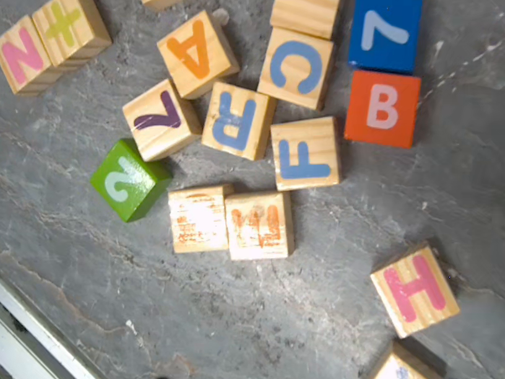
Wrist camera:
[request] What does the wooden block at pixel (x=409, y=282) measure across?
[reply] 2.8 cm
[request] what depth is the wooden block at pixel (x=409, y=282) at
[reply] 18.4 cm
